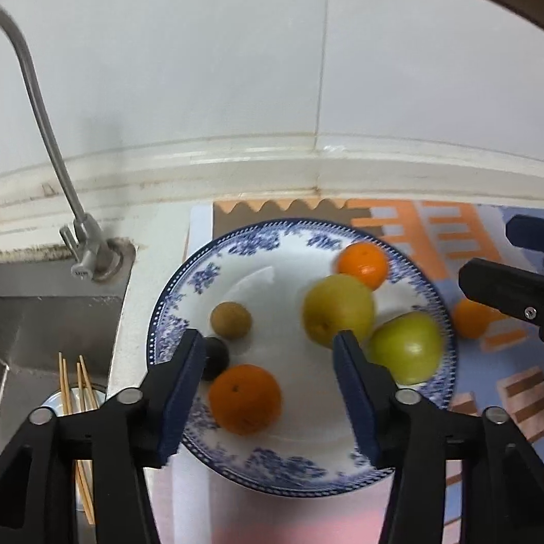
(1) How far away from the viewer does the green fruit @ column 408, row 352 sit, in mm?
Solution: 162 mm
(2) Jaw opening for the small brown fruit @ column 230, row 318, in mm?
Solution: 28 mm
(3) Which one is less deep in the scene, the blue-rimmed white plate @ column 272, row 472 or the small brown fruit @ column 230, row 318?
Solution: The blue-rimmed white plate
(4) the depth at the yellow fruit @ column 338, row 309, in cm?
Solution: 18.2 cm
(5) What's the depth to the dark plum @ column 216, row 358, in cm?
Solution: 18.4 cm
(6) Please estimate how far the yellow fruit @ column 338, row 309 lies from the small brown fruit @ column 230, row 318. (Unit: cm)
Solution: 7.0 cm
